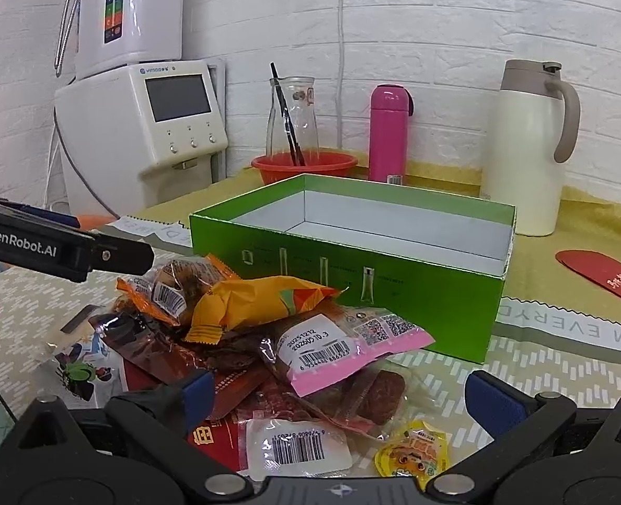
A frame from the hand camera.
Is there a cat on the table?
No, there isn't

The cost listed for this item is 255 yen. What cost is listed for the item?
255 yen

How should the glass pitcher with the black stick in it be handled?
Gently, keeping it upright

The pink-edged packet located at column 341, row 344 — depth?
around 181 mm

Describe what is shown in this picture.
A robot gripper faces a pile of packaged snacks in front of an open green box on a cloth-covered table, with containers and a white machine behind.

